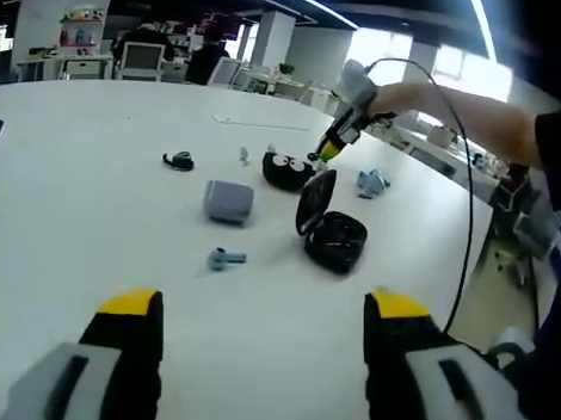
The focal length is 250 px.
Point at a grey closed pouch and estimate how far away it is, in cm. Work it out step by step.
Location: (229, 201)
Endpoints: (204, 198), (251, 206)
Size in pixels = √((251 − 204)² + (206 − 198)²) = 48 px
Physical size ≈ 4.7 cm
Distance from the camera = focal length × physical size / size in pixels = 250 × 4.7 / 48 = 24.5 cm
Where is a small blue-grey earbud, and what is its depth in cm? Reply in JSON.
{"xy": [223, 259], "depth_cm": 18.8}
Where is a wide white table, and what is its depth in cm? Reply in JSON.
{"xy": [54, 221], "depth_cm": 16.8}
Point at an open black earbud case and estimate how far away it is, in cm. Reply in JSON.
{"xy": [328, 233], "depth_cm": 23.8}
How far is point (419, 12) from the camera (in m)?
3.031
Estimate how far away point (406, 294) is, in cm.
20.1
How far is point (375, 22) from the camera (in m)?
4.333
